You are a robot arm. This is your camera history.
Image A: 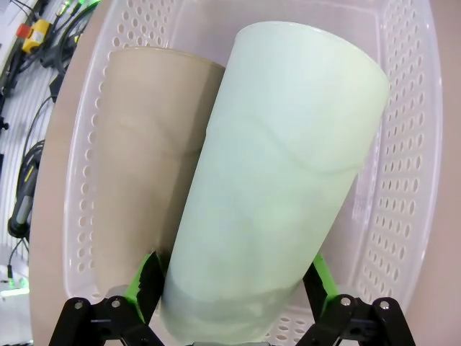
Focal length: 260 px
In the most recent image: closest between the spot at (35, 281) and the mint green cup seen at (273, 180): The mint green cup seen at (273, 180).
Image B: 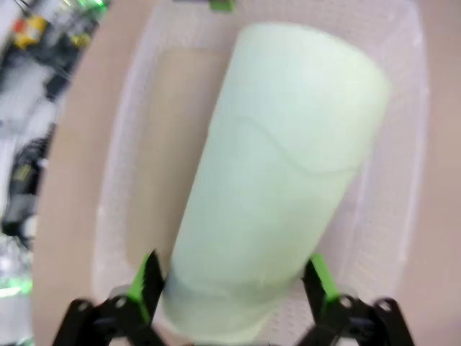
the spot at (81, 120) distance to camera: 271 millimetres.
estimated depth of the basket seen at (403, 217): 214 millimetres.
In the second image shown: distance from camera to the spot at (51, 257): 259 millimetres.
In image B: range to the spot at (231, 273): 102 millimetres.
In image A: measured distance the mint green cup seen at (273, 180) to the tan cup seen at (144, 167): 67 millimetres.
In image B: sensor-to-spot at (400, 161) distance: 220 millimetres.
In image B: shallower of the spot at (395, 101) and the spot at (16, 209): The spot at (395, 101).
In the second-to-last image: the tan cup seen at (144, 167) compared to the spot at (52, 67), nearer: The tan cup seen at (144, 167).
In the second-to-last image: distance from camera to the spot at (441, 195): 161 millimetres.
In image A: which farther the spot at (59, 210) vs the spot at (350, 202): The spot at (59, 210).
